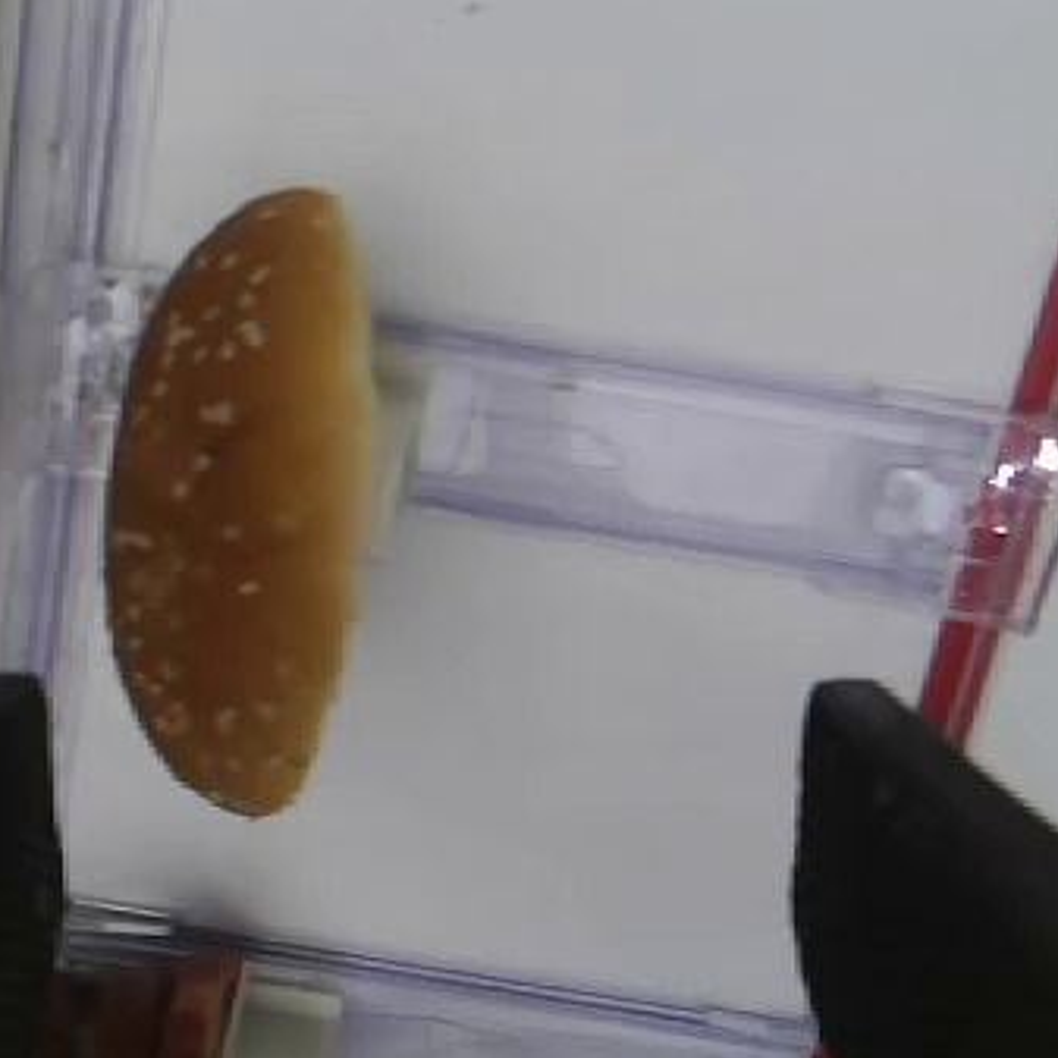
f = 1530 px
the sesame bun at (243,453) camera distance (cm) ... 19
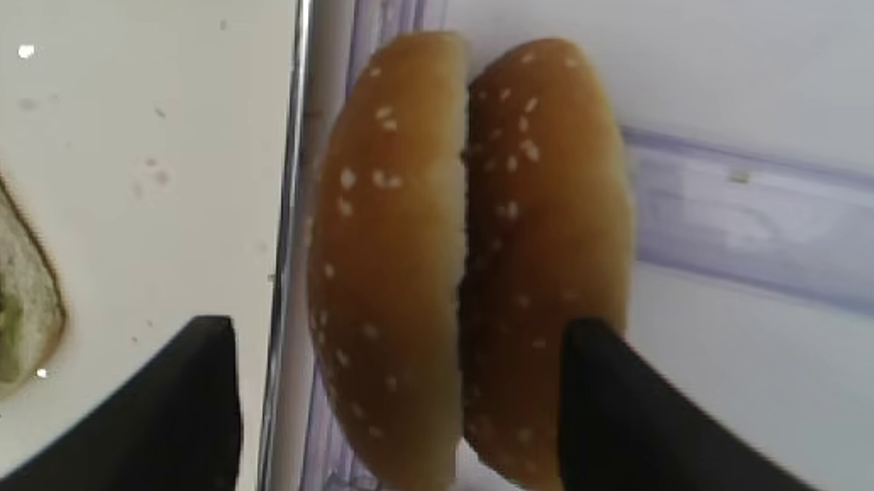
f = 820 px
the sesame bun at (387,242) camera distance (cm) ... 12
